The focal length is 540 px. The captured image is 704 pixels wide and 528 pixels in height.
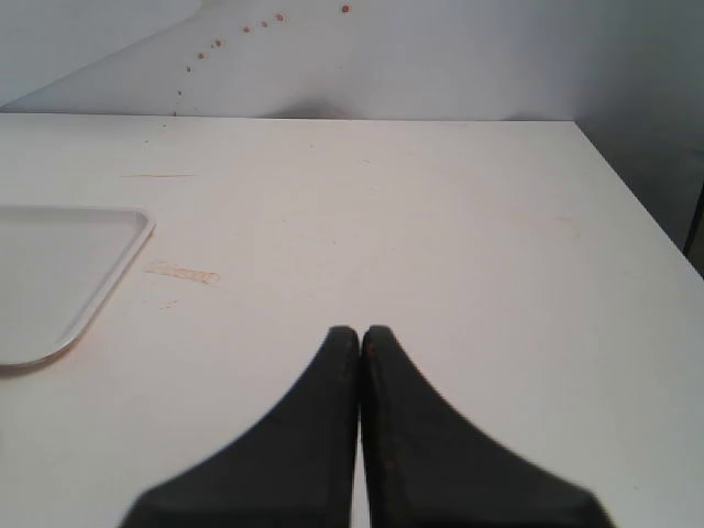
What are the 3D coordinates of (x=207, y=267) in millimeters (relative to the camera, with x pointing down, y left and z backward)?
(21, 121, -457)

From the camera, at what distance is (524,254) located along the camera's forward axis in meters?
0.48

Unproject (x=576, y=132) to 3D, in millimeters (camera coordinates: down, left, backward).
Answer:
(-146, -300, -724)

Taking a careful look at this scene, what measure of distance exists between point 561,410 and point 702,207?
0.62 metres

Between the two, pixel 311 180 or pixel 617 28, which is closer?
pixel 311 180

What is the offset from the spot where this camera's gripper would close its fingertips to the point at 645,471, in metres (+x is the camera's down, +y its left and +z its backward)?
(0.091, -0.159, -0.179)

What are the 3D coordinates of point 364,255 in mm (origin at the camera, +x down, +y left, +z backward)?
(12, -12, -475)

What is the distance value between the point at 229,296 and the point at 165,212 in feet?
0.52

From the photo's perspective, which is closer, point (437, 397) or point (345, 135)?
point (437, 397)

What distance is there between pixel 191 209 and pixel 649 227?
0.44 metres

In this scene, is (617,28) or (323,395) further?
(617,28)

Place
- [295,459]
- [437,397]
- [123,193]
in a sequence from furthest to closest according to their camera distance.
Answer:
[123,193] → [437,397] → [295,459]

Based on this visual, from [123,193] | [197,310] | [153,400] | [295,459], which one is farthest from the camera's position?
[123,193]

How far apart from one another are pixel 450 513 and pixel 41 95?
0.87 meters

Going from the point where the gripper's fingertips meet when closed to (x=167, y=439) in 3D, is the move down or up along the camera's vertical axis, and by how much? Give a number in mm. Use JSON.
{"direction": "down", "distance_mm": 80}

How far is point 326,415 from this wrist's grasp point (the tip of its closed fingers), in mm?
42

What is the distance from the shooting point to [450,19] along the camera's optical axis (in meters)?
0.69

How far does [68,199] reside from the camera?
1.835 feet

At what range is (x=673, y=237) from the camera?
34.02 inches

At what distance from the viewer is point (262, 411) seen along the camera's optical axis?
1.085 ft

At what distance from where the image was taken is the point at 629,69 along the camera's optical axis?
2.348 feet

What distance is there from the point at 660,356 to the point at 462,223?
0.675 ft

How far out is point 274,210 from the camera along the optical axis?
542mm

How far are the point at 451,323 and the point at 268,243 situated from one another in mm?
184

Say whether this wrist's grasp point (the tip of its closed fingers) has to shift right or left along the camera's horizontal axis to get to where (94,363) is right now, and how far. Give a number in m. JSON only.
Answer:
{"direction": "left", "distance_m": 0.172}

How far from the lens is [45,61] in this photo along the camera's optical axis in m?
0.74

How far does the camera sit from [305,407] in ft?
0.27
